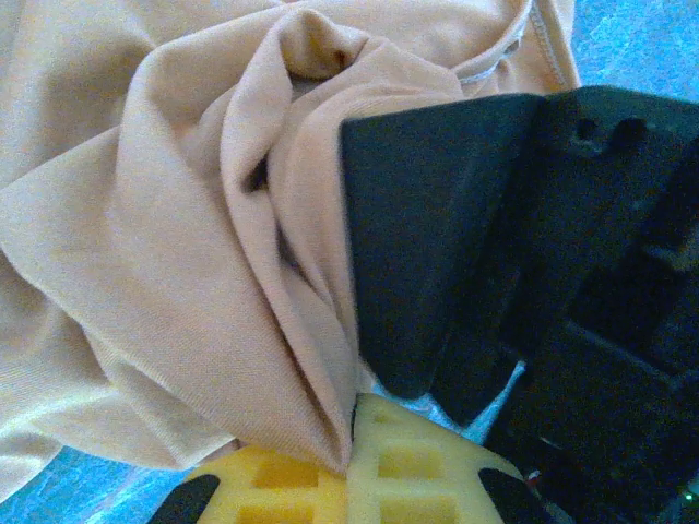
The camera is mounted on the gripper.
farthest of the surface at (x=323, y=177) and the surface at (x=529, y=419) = surface at (x=323, y=177)
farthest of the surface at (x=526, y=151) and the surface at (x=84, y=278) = surface at (x=84, y=278)
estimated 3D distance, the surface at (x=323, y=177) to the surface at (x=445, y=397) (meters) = 0.049
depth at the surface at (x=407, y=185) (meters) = 0.074
